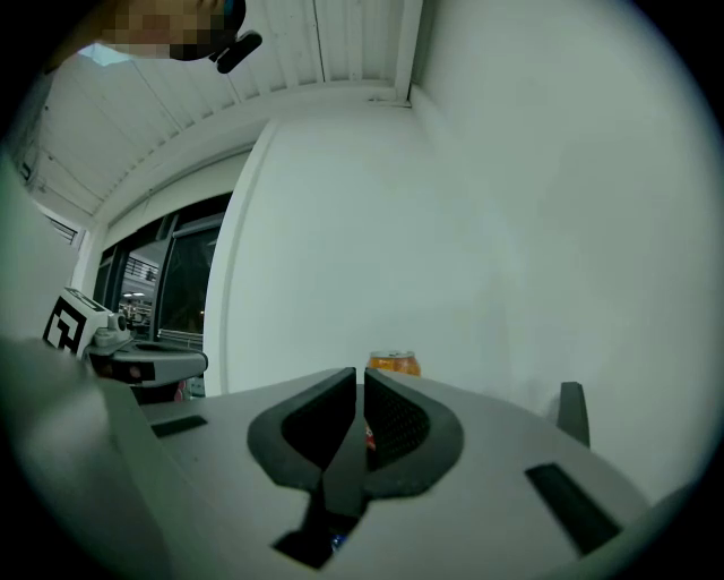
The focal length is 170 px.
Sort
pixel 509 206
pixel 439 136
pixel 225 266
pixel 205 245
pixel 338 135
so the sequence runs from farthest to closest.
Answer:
pixel 205 245 > pixel 338 135 > pixel 439 136 > pixel 225 266 > pixel 509 206

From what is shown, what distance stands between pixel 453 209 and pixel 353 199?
404mm

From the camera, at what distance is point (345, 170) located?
26.37 inches

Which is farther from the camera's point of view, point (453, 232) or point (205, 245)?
point (205, 245)

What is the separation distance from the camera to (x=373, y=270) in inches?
21.85

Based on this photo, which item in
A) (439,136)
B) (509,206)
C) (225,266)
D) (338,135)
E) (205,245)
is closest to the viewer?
(509,206)

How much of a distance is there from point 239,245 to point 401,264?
0.64 metres

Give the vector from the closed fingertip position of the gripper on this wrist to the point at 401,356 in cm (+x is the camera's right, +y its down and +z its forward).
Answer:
(4.8, 2.2, 6.5)

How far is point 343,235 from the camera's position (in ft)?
1.93

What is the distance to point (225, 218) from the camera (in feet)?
1.99

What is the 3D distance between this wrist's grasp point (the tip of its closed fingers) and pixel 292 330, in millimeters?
470

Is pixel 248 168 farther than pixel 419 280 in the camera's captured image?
Yes

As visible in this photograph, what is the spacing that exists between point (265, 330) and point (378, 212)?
1.909ft

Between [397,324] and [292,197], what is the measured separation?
0.65 meters

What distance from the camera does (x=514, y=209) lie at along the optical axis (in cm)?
36.7

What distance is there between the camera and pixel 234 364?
1.607 ft

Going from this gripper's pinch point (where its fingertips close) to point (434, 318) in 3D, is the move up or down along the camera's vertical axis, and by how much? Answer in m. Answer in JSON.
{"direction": "down", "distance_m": 0.050}

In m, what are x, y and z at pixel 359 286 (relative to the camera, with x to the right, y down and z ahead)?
(-0.011, -0.001, 0.543)

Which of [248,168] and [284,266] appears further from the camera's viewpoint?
[248,168]

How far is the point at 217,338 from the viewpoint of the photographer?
19.26 inches

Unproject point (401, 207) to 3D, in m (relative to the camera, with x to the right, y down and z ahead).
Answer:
(0.148, -0.302, 0.613)

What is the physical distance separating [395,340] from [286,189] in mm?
748

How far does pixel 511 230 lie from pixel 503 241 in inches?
1.61

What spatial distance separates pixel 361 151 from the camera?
703mm

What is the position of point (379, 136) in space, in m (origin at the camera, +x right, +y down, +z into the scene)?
(0.091, -0.802, 0.736)

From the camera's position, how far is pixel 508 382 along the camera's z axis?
1.169 ft

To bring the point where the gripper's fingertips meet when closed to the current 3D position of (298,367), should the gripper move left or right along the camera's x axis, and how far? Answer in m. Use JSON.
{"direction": "left", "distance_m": 0.194}
